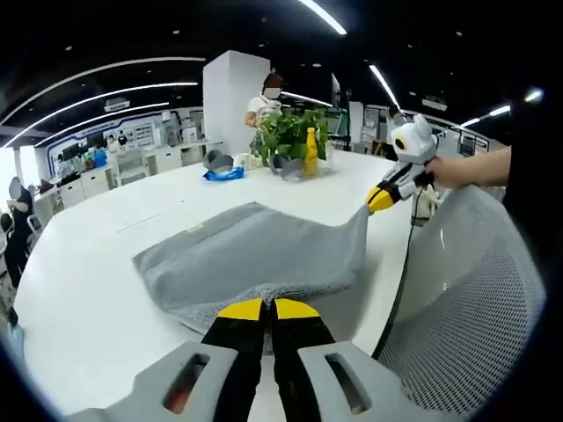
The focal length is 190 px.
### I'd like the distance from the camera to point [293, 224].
Close to 41.5 centimeters.

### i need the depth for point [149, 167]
222.8 centimeters or so.

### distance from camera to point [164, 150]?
I'd estimate 229.3 centimeters.

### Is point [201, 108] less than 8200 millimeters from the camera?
Yes.

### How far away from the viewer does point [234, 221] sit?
About 42.9 centimeters from the camera.

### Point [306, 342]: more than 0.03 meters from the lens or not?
Yes.

